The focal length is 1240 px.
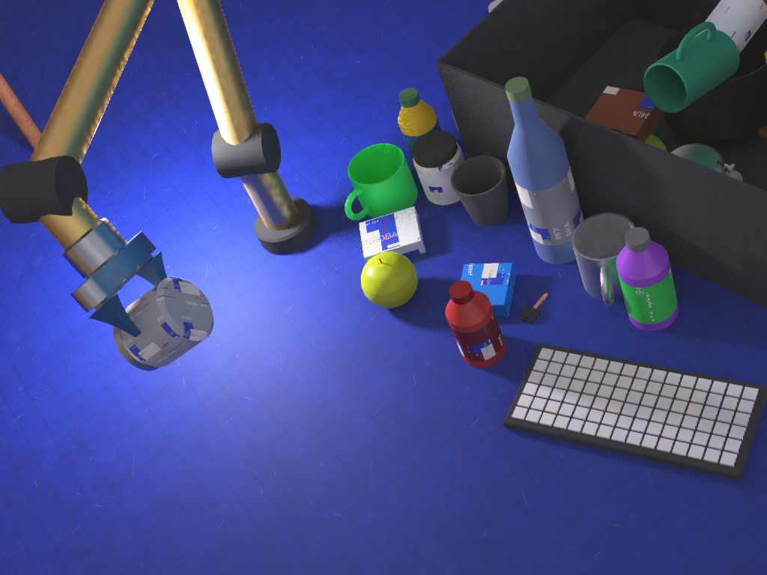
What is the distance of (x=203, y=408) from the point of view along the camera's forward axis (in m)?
1.760

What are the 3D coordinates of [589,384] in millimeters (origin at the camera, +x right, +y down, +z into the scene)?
(261, 123, 1569)

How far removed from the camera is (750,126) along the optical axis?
172.9 centimetres

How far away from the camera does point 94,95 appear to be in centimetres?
149.6

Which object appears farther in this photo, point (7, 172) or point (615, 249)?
point (615, 249)

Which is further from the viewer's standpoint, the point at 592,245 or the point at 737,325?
the point at 592,245

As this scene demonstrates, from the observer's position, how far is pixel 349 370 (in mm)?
1724

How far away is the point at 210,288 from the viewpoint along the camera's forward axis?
6.280 ft

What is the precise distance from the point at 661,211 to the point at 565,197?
0.420 feet

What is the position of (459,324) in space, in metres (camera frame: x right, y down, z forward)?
(0.098, 0.048, 1.597)

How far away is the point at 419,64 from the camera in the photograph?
83.37 inches

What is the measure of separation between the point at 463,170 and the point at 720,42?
404mm

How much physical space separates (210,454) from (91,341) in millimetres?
340

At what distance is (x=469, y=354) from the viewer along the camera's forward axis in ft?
5.391

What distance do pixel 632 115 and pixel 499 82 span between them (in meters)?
0.235

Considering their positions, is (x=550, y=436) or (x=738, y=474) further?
(x=550, y=436)

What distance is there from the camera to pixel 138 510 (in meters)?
1.675
